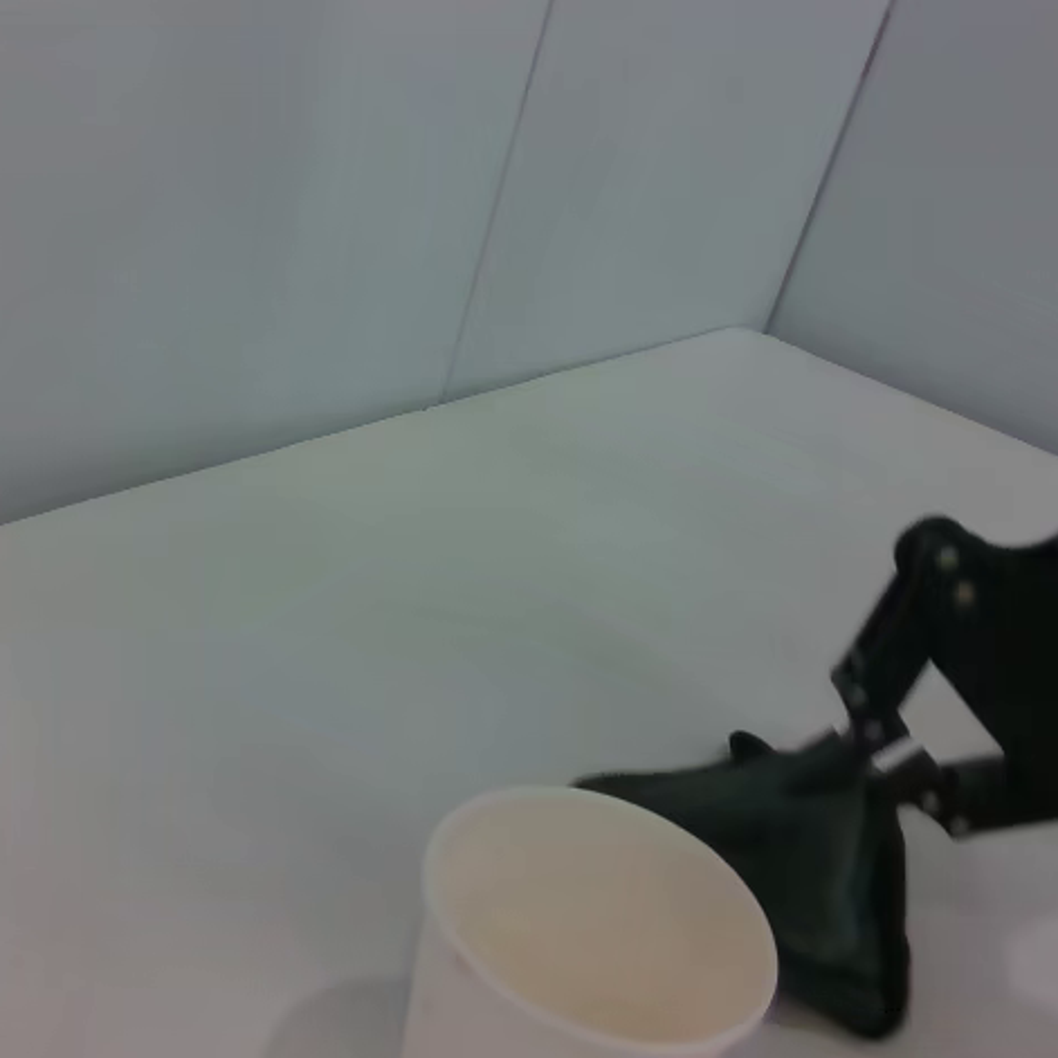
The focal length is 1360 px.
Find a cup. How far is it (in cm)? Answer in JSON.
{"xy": [591, 935], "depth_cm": 31.4}
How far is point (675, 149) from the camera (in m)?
0.763
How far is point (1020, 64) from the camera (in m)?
0.831
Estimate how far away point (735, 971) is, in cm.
28.3
